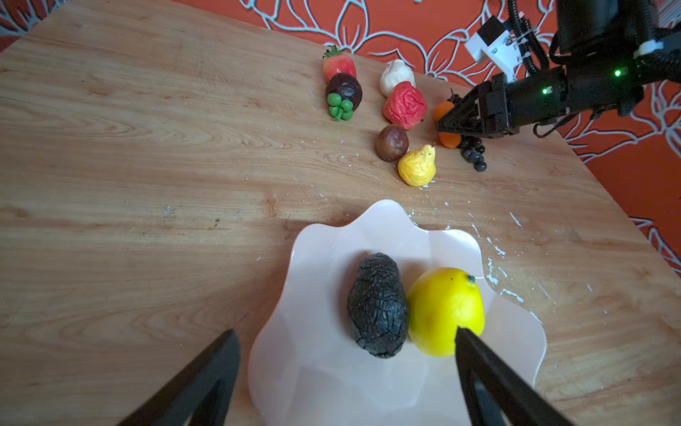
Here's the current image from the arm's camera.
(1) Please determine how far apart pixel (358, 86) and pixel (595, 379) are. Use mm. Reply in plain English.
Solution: Pixel (595, 379) lies at a distance from pixel (358, 86) of about 488 mm.
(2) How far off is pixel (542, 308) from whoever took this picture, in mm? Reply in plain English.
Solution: The distance from the camera to pixel (542, 308) is 328 mm.
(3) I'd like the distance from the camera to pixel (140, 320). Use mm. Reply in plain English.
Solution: Relative to the camera, pixel (140, 320) sits at a depth of 196 mm.
